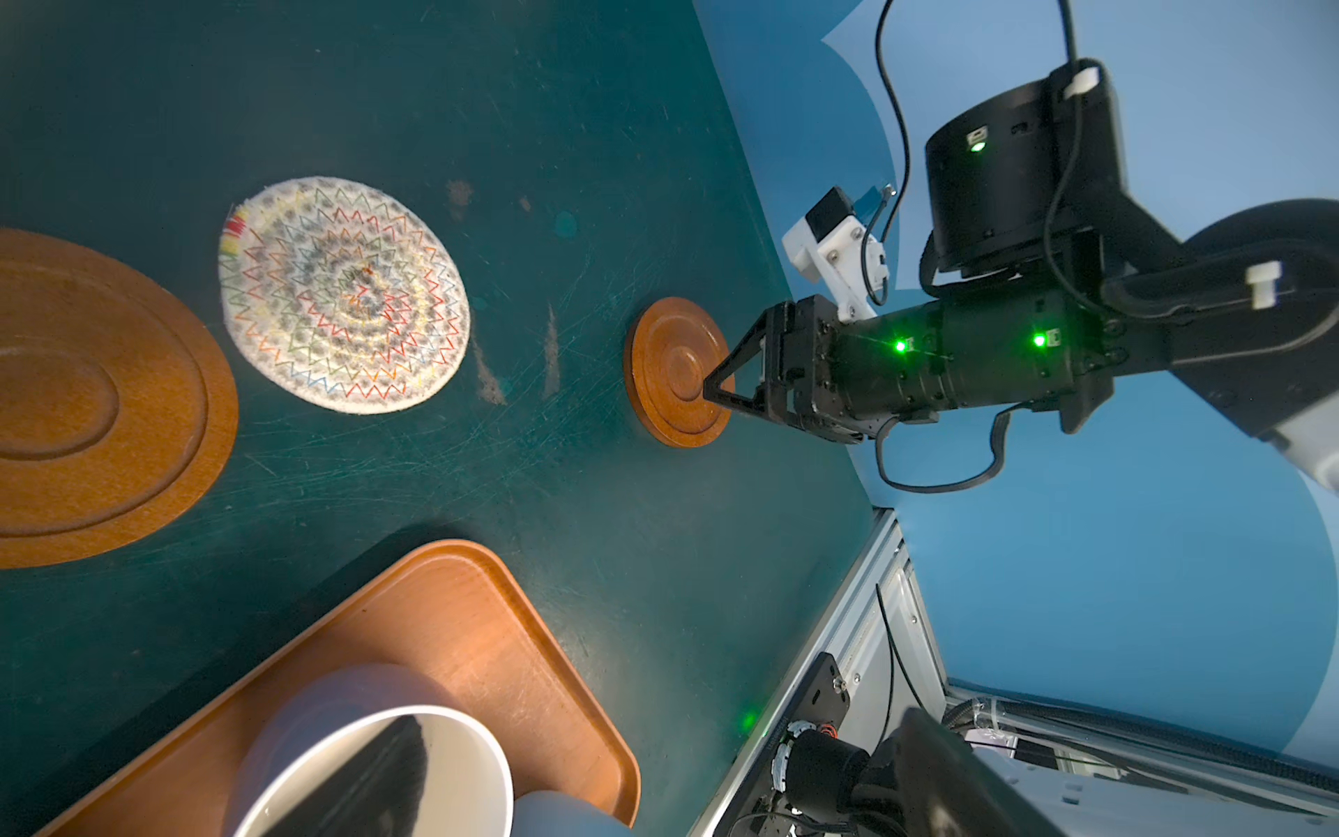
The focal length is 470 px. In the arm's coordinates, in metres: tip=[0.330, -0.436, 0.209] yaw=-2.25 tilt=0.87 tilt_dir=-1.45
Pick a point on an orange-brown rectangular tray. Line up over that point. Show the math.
Orange-brown rectangular tray: at (443, 617)
Where the gripper would land: (416, 603)
Gap right in the image ≈ 0.013 m
Gap up in the image ≈ -0.009 m
Image right, in the arm's axes = (cos(yaw), sin(yaw)) = (cos(-2.25), sin(-2.25)) = (-0.628, -0.778)
Image up, in the arm's axes = (-sin(yaw), cos(yaw)) = (0.778, -0.628)
Move = gap right × image right + gap up × image up = 0.013 × (-0.628, -0.778) + (-0.009) × (0.778, -0.628) = (-0.015, -0.004) m
Target = tip + move = (0.330, -0.436) + (-0.015, -0.004) = (0.315, -0.440) m
Distance to move = √((-0.015)² + (-0.004)²) = 0.016 m
Lined up before the move (within 0.02 m)? 0.016 < 0.02, so yes
